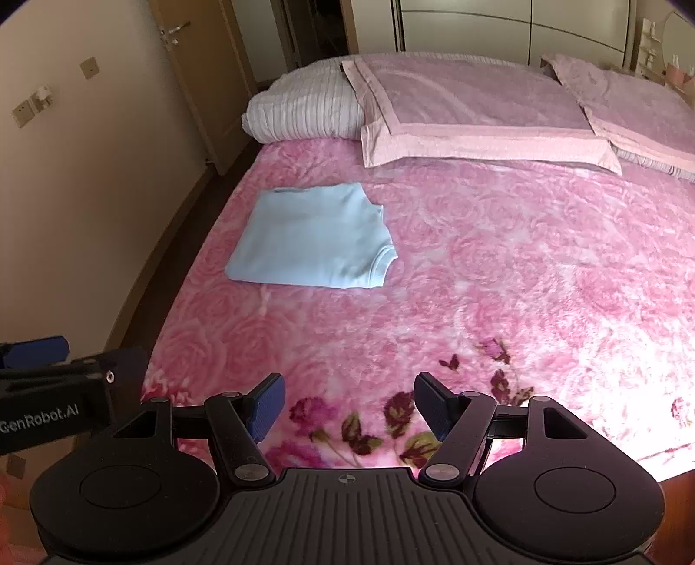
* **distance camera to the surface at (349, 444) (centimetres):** 37.7
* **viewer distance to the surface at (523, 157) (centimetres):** 68.1
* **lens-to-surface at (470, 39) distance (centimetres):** 150.1
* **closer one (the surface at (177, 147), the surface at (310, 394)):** surface at (310, 394)
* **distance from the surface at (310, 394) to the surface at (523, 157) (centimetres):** 75.5
